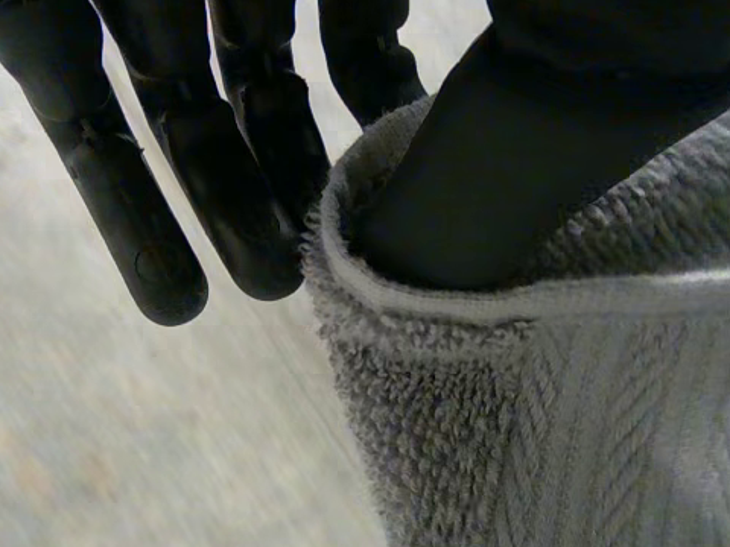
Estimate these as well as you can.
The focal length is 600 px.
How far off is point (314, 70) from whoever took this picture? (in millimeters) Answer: 816 mm
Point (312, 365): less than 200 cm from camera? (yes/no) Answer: yes
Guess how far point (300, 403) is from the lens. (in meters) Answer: 0.687 m
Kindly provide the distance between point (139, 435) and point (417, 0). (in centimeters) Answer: 69.3 cm
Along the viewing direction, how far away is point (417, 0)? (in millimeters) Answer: 873 mm
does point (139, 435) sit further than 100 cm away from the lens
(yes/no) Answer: no
